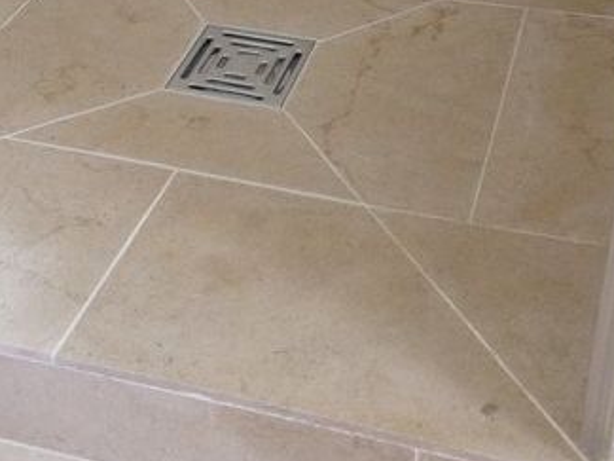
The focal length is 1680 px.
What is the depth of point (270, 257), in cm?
169.4
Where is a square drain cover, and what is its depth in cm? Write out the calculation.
Pixel: (243, 65)
Opposite edges: (177, 71), (306, 59)
Span in pixels = sqrt((306 - 177)**2 + (71 - 59)**2) = 130 px
True span ~ 15.0 cm
Distance = focal length * true span / span in pixels = 1680 * 15.0 / 130 = 193.8 cm
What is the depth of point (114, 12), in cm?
204.1
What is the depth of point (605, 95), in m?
1.87
